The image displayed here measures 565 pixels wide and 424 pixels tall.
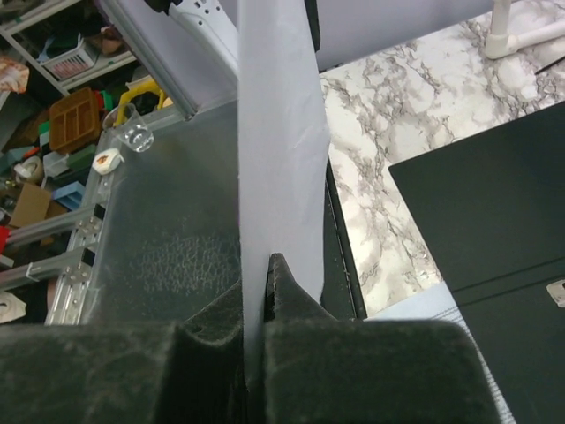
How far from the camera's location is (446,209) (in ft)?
1.696

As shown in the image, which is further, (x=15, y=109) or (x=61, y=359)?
(x=15, y=109)

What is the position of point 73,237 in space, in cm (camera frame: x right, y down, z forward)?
(-47.7, 5.1, 77.3)

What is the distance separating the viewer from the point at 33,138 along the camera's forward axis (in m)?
2.302

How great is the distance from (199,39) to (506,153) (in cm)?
49.5

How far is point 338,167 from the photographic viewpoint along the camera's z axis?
0.630m

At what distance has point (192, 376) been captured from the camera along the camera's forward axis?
0.040 m

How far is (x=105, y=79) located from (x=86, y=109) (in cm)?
36.7

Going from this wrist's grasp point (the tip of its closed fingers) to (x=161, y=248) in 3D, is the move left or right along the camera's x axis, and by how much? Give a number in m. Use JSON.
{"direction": "left", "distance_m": 0.236}

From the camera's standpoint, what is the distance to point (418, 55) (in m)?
0.714

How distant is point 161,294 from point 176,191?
23.2cm

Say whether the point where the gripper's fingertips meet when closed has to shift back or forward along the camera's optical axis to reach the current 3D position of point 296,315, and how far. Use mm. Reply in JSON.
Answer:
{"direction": "back", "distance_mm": 69}

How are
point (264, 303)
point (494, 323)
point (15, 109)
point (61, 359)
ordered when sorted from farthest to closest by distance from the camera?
point (15, 109) > point (494, 323) > point (264, 303) > point (61, 359)

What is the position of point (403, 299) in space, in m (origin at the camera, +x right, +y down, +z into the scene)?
(0.161, 0.117, 0.471)

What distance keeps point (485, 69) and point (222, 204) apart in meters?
0.555

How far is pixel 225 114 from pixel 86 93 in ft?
5.950

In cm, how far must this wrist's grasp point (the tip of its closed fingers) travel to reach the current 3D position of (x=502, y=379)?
38.6

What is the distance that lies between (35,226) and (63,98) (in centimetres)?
184.5

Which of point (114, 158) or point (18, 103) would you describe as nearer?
point (114, 158)

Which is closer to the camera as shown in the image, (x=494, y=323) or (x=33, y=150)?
(x=494, y=323)

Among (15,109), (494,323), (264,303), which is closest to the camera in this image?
(264,303)

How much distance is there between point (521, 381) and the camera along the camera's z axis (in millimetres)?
382

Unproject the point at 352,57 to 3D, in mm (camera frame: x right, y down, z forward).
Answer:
(160, -373, 819)

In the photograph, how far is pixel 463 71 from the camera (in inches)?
25.59

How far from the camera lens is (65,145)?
1.953m

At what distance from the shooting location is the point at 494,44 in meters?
0.611

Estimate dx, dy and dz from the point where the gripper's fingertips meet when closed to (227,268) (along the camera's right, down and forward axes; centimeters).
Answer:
(-9.4, 7.4, 44.5)
